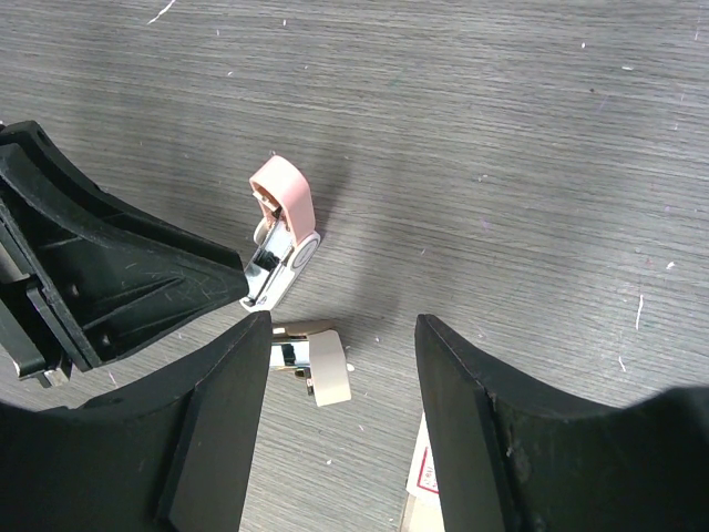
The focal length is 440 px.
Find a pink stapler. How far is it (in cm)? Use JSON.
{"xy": [286, 238], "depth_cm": 23.4}
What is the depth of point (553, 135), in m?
0.206
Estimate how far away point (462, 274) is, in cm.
22.8
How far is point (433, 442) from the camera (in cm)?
12.0
